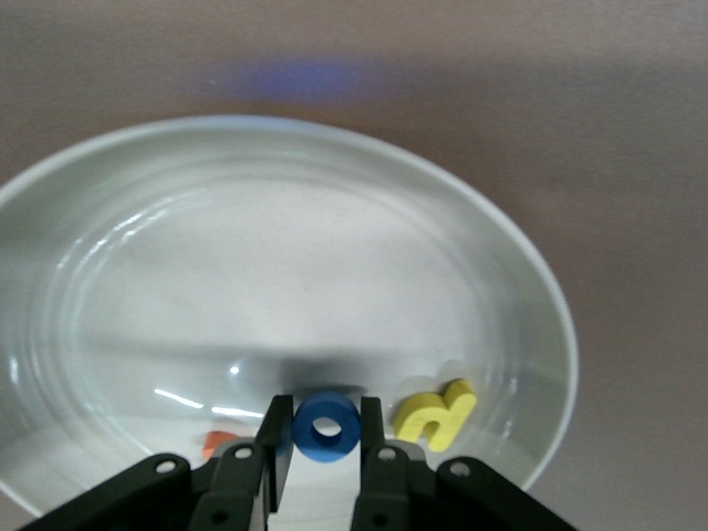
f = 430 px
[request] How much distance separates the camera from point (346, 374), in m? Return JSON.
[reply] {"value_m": 0.159}
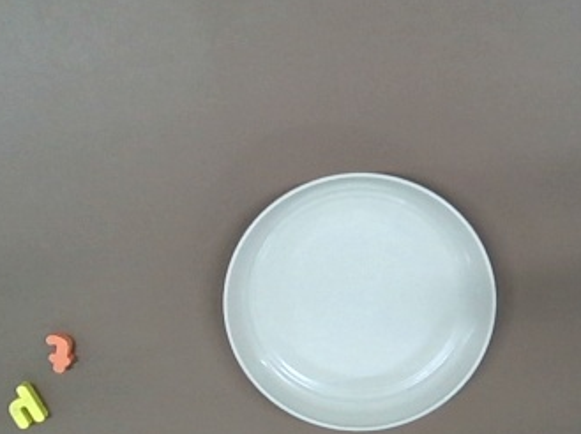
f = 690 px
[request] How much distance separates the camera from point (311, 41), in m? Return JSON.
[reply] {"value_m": 0.480}
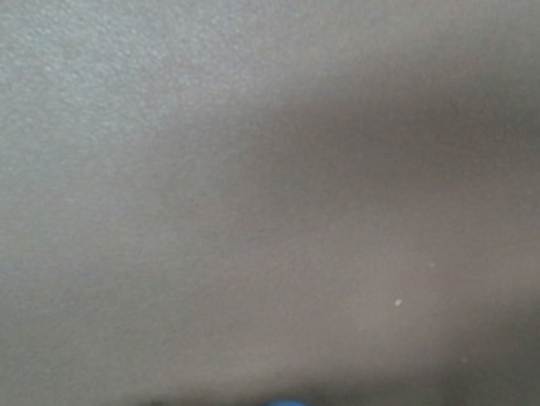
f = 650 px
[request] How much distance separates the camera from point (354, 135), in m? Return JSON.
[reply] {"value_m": 0.142}
